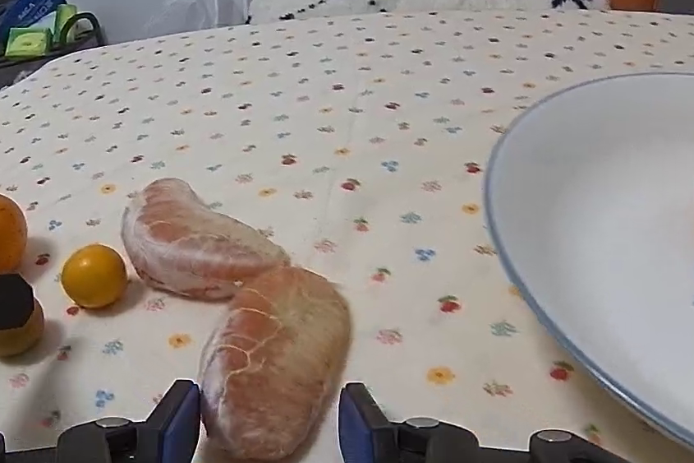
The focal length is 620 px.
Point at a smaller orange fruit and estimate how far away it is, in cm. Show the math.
Location: (92, 275)
Opposite edges: (80, 249), (108, 305)
Apparent span = sqrt((108 - 80)**2 + (305 - 249)**2) = 63 px
True span ~ 2.4 cm
Depth = focal length * true span / apparent span = 620 * 2.4 / 63 = 23.6 cm
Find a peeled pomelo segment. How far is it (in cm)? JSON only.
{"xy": [188, 250], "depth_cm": 21.7}
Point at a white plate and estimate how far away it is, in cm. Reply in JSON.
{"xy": [604, 235], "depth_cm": 19.7}
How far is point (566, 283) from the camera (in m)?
0.176
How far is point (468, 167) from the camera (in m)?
0.261
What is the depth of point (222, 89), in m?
0.386
